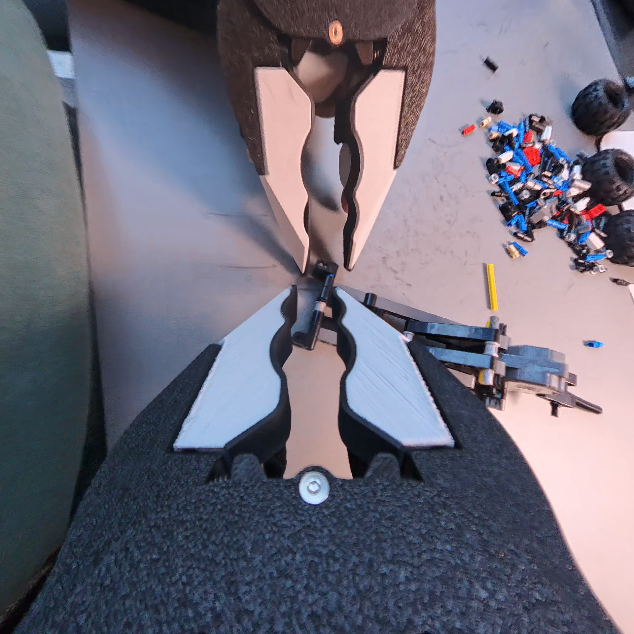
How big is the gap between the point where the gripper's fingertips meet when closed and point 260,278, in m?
0.047

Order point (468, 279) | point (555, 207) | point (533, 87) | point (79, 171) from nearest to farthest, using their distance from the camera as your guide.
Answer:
1. point (79, 171)
2. point (468, 279)
3. point (555, 207)
4. point (533, 87)

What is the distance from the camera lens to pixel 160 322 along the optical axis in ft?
0.517

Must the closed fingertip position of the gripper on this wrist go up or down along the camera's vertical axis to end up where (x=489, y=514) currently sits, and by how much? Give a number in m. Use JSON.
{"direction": "down", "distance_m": 0.053}

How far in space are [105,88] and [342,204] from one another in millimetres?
171

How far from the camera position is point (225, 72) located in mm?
111

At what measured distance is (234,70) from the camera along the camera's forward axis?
0.112 meters

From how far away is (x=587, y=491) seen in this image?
214 mm

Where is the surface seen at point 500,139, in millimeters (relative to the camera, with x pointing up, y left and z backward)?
(167, -172, -250)

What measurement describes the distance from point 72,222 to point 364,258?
172mm

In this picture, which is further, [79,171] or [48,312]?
[79,171]

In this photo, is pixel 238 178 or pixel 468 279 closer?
pixel 238 178

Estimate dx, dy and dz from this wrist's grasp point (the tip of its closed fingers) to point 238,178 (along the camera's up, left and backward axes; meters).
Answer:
(0.082, 0.055, -0.033)

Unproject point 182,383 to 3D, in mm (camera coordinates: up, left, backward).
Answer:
(-20, 40, -79)

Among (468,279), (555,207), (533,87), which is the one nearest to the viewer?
(468,279)

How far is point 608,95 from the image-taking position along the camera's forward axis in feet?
0.948

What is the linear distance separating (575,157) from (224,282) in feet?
1.259

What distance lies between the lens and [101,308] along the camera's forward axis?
0.151m

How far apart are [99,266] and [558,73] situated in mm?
495

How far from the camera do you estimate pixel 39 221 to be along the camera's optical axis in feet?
0.392

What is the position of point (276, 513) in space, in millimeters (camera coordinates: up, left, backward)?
(-36, 7, -48)

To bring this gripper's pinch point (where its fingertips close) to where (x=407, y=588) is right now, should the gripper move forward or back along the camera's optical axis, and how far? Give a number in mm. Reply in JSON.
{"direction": "back", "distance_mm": 113}

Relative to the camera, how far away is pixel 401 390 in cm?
7.7

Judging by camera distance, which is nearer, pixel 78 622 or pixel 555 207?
pixel 78 622

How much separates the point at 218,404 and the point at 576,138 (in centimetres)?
43.9

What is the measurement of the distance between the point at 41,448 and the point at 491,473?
15.5 cm

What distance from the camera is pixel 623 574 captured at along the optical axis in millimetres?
209
